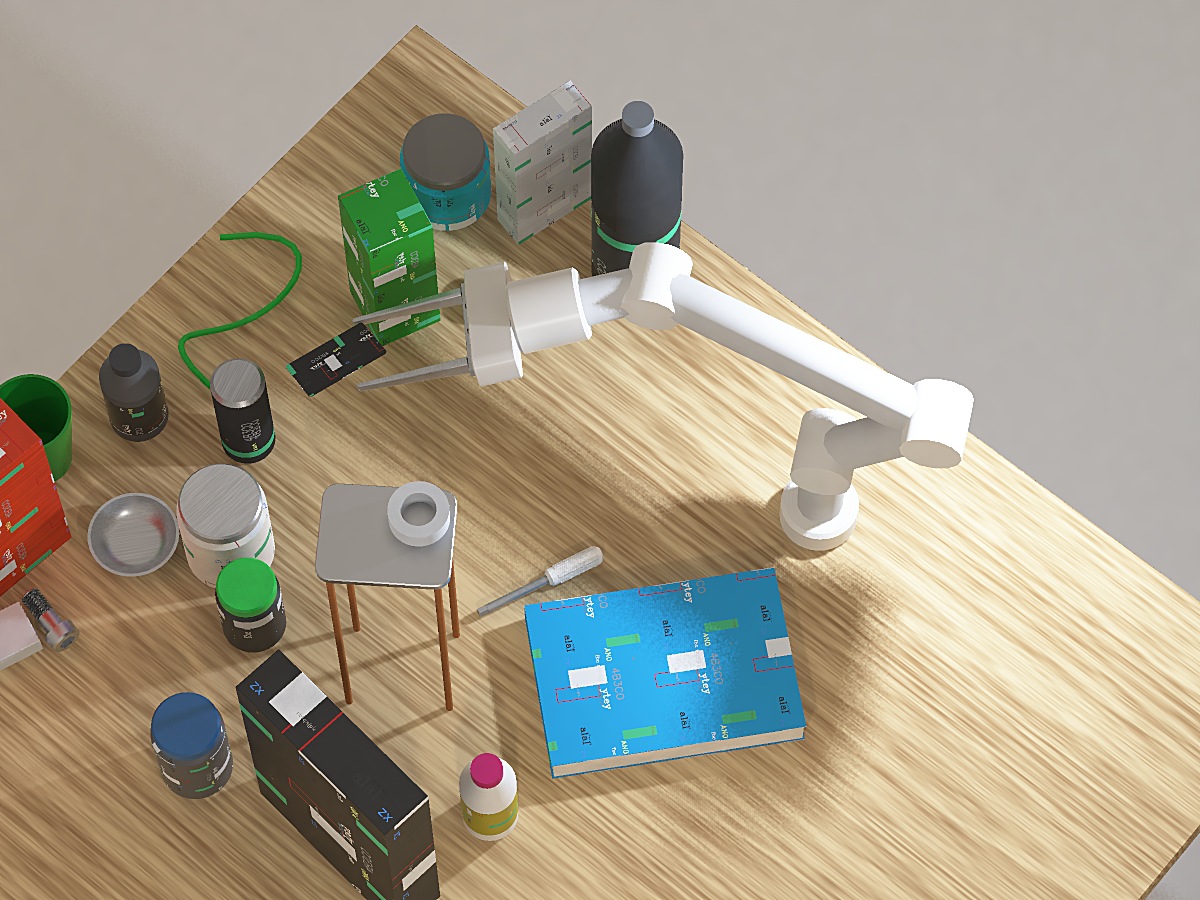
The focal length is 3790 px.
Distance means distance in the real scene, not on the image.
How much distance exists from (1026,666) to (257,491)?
753 mm

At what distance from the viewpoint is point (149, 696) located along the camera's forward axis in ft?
11.863

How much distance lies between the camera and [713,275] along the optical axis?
149.98 inches

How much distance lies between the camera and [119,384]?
364.1 cm

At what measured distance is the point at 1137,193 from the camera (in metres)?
4.792

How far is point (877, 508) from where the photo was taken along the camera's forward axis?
3700 millimetres

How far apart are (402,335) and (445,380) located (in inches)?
2.55

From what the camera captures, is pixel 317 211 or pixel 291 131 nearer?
pixel 317 211

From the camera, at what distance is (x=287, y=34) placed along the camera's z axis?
16.050ft

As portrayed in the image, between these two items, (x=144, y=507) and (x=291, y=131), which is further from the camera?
(x=291, y=131)

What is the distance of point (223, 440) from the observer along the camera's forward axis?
3692 millimetres

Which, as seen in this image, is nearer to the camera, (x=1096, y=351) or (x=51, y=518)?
(x=51, y=518)

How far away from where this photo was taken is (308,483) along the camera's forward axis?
3711 mm

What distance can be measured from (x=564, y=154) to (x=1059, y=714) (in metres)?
0.730

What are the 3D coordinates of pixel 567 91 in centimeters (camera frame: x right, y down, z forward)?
(-3.2, -34.9, 368.6)

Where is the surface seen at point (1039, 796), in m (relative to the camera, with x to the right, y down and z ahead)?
(0.415, 0.327, 3.572)

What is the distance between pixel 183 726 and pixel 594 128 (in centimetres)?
155.2
